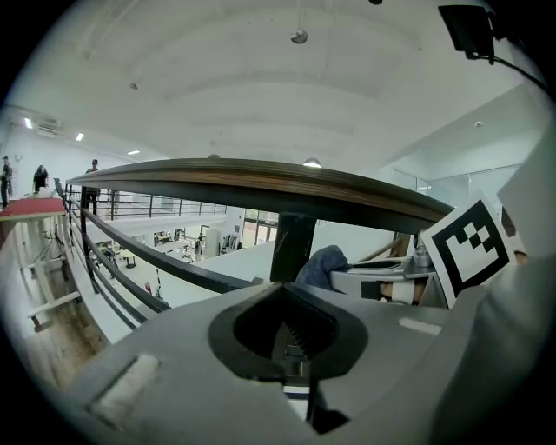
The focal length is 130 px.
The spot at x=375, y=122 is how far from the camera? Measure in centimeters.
about 209.5cm
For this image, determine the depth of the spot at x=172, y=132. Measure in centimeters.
about 300.2cm
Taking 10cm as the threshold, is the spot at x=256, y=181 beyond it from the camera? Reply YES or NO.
YES
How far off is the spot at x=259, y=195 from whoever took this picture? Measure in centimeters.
about 19.9cm
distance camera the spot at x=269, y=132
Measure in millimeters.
about 3930mm
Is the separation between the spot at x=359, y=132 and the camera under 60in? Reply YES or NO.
NO
